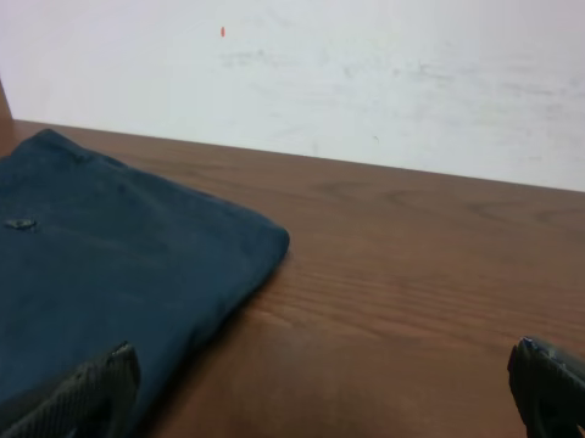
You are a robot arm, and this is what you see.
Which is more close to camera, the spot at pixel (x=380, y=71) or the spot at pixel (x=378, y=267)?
Pretty sure it's the spot at pixel (x=378, y=267).
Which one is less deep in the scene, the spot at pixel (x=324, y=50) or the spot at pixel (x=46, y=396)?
Going with the spot at pixel (x=46, y=396).
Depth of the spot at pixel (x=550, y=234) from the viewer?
The camera is 0.463 metres from the spot at pixel (x=550, y=234).
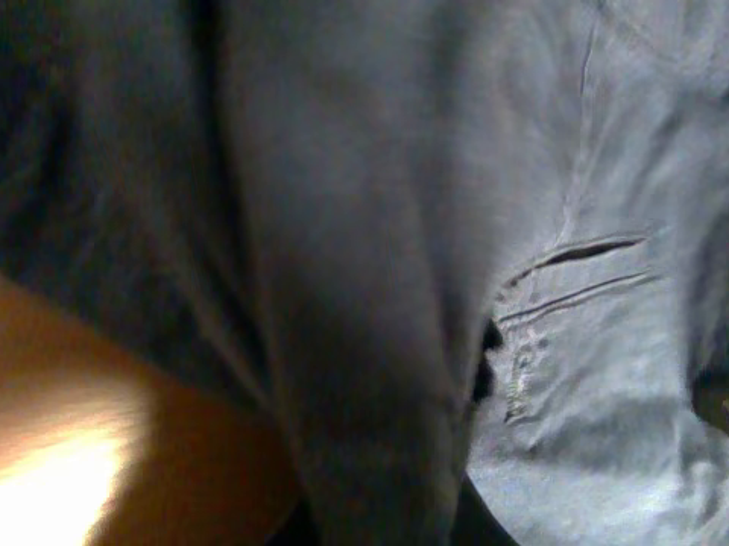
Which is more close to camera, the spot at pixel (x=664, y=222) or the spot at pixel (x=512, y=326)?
Pretty sure it's the spot at pixel (x=512, y=326).
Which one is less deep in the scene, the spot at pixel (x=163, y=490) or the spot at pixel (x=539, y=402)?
Going with the spot at pixel (x=163, y=490).
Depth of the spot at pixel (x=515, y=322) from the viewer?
The camera is 0.168 metres from the spot at pixel (x=515, y=322).
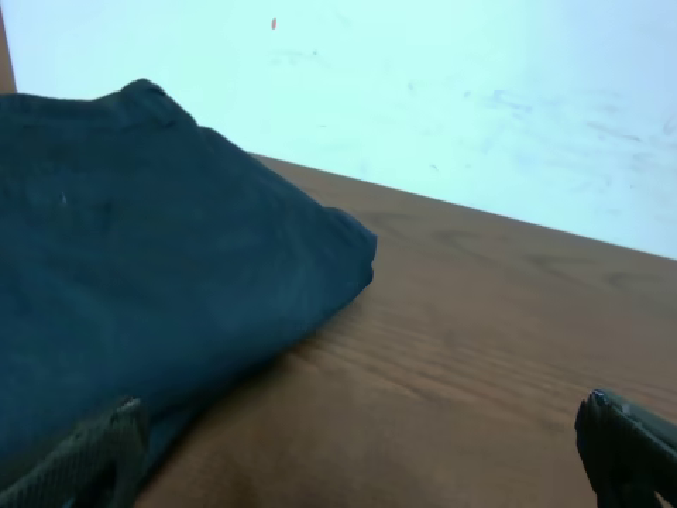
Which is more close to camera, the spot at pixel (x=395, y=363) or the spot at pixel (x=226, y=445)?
Pretty sure it's the spot at pixel (x=226, y=445).
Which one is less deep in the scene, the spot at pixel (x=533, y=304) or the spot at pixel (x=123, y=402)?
Going with the spot at pixel (x=123, y=402).
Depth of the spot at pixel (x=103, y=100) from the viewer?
The camera is 0.355 metres from the spot at pixel (x=103, y=100).
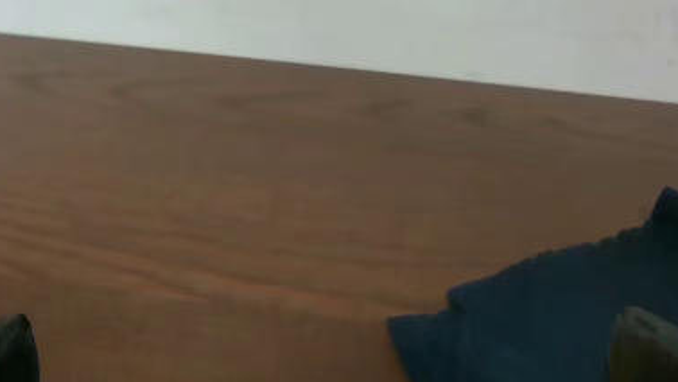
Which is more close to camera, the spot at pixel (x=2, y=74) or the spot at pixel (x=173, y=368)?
Pretty sure it's the spot at pixel (x=173, y=368).
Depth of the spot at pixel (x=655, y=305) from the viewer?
The camera is 0.352 metres from the spot at pixel (x=655, y=305).
